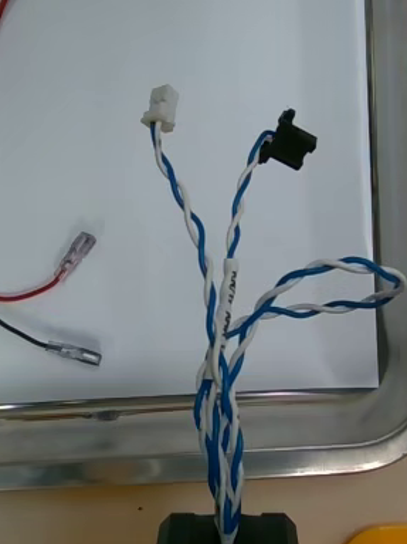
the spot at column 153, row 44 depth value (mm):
220
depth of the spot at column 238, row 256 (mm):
230
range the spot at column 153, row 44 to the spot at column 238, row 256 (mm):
91
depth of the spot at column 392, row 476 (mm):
245
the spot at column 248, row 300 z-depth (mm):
233
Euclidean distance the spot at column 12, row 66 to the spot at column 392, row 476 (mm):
236
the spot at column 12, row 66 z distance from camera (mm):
223
